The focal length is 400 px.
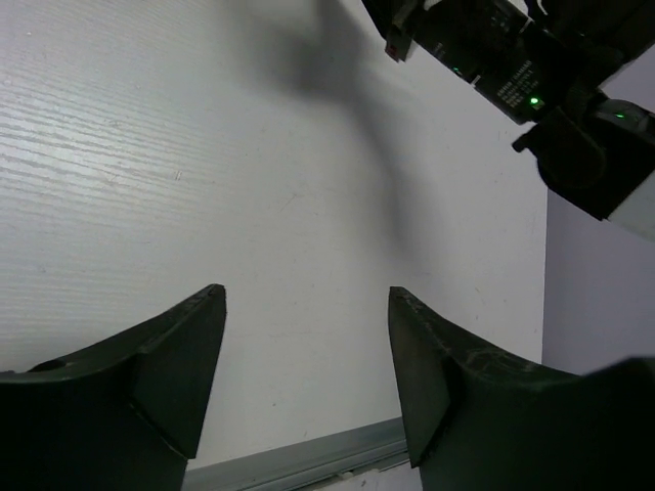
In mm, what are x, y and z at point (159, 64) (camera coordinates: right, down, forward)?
(-107, -122, 264)

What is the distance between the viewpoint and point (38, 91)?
0.726 ft

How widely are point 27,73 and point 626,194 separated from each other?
370 millimetres

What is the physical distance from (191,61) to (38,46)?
0.090 m

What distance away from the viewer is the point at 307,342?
0.345 metres

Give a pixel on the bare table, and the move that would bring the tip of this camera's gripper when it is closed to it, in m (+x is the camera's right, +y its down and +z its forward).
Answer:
[256,205], offset (-0.044, -0.051, 0.163)

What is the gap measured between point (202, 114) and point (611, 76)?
27.6 centimetres

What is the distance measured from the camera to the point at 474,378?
0.212 ft

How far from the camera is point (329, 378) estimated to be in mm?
361

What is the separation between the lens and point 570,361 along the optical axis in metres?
0.694

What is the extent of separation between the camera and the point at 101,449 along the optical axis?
0.225 feet

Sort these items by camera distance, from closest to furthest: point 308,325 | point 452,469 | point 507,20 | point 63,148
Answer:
1. point 452,469
2. point 63,148
3. point 507,20
4. point 308,325

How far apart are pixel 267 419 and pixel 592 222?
66.1cm

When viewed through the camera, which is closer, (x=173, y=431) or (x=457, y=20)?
(x=173, y=431)

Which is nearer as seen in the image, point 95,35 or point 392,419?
point 95,35

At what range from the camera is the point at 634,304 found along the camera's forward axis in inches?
25.10

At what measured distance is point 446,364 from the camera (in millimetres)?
78

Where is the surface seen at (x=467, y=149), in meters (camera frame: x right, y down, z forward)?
(0.191, -0.129, 0.519)
